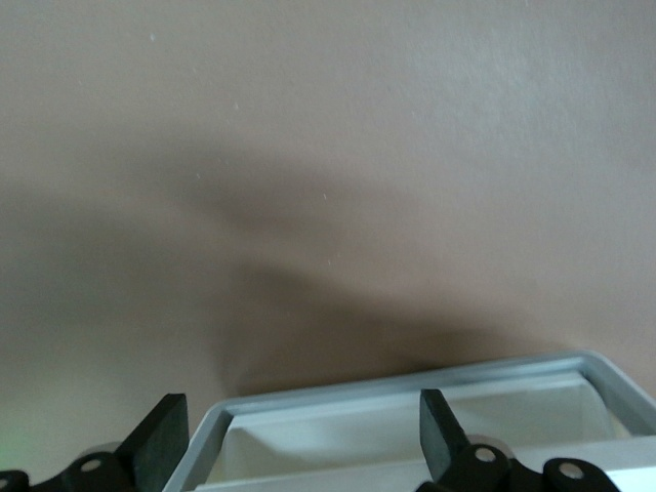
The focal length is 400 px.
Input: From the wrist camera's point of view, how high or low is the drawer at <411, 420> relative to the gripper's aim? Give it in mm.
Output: Move 61 mm down.
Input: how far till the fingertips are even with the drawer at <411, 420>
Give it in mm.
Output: Approx. 97 mm.
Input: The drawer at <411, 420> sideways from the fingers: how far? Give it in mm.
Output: Probably 64 mm right.
